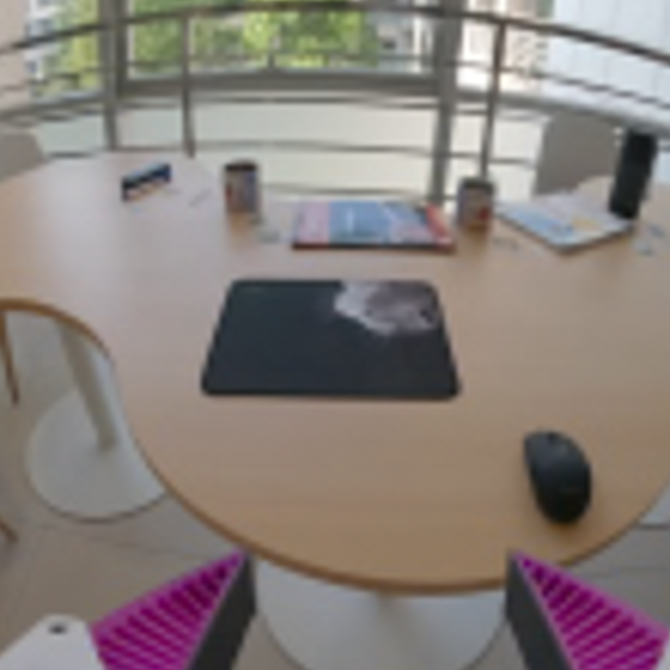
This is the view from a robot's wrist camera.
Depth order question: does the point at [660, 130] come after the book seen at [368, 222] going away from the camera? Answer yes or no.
Yes
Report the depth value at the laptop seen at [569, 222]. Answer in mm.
About 984 millimetres.
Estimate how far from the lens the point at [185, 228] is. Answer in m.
0.940 metres, roughly.
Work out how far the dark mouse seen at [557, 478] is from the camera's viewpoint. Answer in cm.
Estimated at 45.0 centimetres.
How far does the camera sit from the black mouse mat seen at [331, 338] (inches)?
About 26.4 inches from the camera.
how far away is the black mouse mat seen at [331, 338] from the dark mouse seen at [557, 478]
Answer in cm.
~33.0 centimetres
